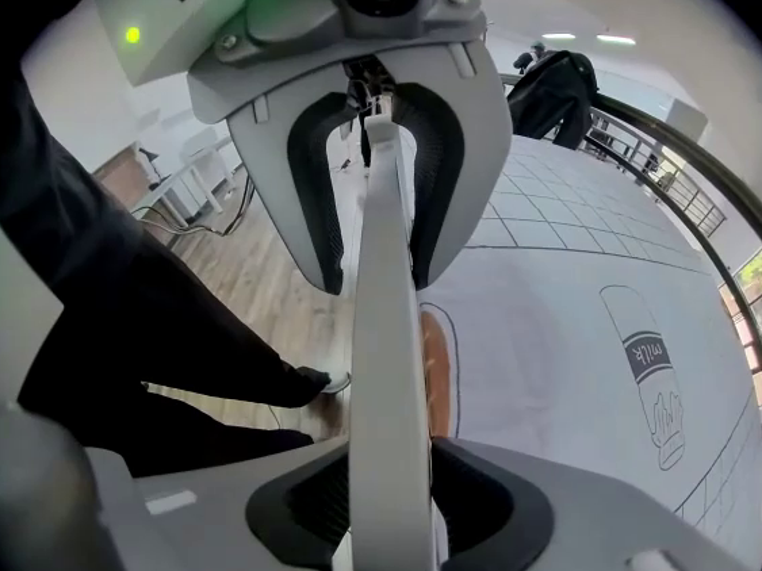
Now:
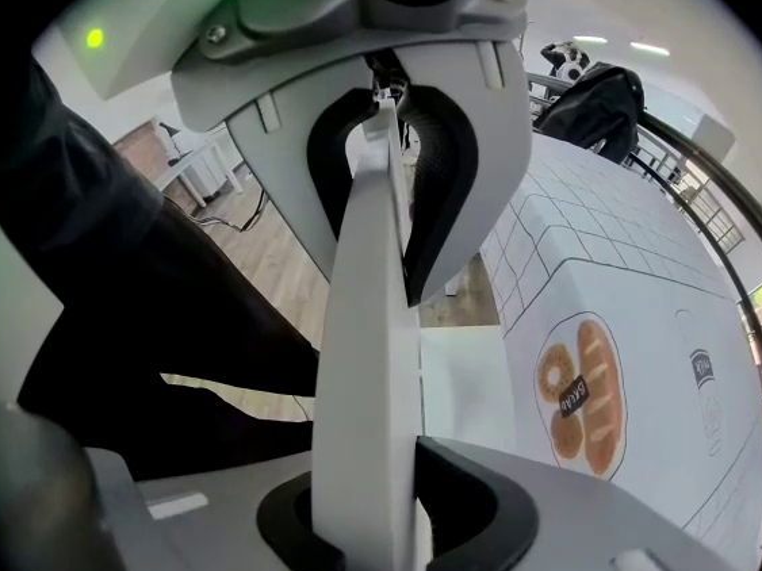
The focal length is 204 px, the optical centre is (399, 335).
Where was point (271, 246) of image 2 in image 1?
[247, 264]
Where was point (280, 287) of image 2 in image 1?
[255, 303]
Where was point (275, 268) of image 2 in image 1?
[250, 285]
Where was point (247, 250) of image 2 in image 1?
[225, 269]
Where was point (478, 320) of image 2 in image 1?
hidden
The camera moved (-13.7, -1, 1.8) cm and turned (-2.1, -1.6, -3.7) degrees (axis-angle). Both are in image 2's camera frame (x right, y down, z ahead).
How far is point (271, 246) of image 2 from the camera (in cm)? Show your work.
Same point in image 1: (247, 264)
Lens distortion: too large to triangulate
Estimated depth ≈ 126.4 cm
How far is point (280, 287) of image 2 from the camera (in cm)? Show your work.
Same point in image 1: (255, 303)
Lens distortion: too large to triangulate
Estimated depth ≈ 110.8 cm
